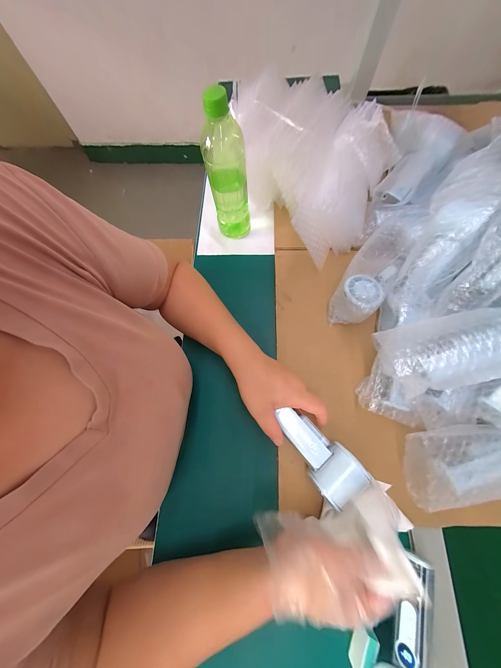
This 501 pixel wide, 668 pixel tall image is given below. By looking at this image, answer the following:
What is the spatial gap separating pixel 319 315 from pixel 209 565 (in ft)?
1.208

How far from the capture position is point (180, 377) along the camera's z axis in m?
0.260

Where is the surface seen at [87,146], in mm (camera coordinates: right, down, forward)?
(-972, -1120, 1268)

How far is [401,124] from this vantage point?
0.435 metres

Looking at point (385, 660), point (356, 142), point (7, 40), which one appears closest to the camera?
point (385, 660)

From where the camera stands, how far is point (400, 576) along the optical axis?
0.622 ft

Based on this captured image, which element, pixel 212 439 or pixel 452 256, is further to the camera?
pixel 212 439

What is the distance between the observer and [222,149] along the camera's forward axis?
0.312m

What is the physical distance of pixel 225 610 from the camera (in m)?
0.211

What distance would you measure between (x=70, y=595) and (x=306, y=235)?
46.4 centimetres

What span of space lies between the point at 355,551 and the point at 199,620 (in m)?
0.172

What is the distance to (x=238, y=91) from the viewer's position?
1.148 ft

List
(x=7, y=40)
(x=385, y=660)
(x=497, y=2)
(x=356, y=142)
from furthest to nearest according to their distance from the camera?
(x=7, y=40)
(x=497, y=2)
(x=356, y=142)
(x=385, y=660)

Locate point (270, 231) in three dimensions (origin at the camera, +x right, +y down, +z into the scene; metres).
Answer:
(0.042, -0.213, 0.441)

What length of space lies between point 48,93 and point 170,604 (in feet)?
6.484

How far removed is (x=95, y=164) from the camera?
1.378 metres

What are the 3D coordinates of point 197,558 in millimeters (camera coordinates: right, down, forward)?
(-65, 278, 263)

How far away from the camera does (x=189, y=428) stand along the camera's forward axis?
0.373m

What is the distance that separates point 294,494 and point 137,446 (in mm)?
218

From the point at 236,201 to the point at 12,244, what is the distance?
1.071 feet

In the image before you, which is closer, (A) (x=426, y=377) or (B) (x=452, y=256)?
(A) (x=426, y=377)

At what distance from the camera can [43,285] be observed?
0.165 m
